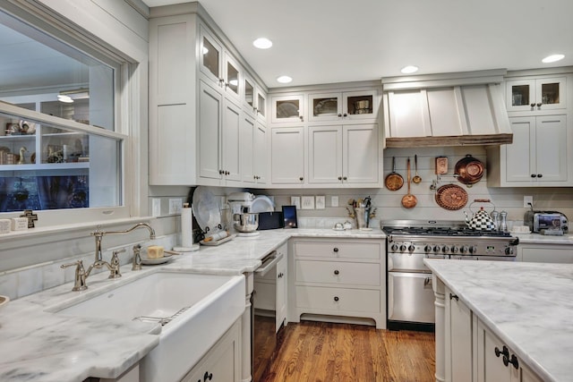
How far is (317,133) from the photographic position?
330cm

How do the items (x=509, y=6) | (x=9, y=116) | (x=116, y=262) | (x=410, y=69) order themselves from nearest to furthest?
(x=9, y=116) < (x=116, y=262) < (x=509, y=6) < (x=410, y=69)

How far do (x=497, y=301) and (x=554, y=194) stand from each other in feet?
9.30

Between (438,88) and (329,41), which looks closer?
(329,41)

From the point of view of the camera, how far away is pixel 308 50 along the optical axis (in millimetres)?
2463

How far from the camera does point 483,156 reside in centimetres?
324

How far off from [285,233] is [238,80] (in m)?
1.53

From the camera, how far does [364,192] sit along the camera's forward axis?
136 inches

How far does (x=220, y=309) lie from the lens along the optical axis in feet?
4.15

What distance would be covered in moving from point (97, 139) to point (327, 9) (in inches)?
64.1

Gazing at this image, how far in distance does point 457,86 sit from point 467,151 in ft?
2.42

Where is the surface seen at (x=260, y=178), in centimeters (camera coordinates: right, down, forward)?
(-28, -13, 314)

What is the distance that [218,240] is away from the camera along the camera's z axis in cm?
233

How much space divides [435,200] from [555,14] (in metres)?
1.86

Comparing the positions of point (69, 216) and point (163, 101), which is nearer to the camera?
point (69, 216)

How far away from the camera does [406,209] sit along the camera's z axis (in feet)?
11.0

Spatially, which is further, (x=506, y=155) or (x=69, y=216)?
(x=506, y=155)

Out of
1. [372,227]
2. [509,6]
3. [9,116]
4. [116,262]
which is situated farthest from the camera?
[372,227]

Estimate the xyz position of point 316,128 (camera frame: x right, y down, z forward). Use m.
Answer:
(0.34, -0.70, 3.30)

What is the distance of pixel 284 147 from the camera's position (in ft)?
11.1

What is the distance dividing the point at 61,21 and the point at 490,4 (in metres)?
2.42

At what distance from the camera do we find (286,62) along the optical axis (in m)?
2.69

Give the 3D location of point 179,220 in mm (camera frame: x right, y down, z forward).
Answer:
(-801, 221, 2195)
